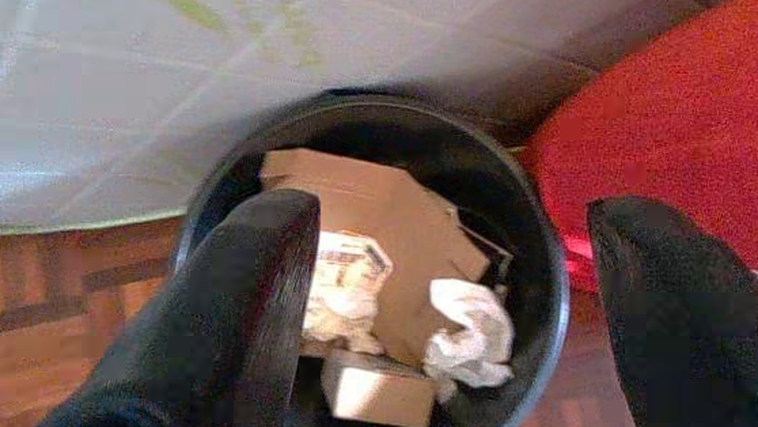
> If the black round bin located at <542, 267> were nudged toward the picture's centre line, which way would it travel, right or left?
left
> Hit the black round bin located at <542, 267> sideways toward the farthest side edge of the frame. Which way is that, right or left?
left
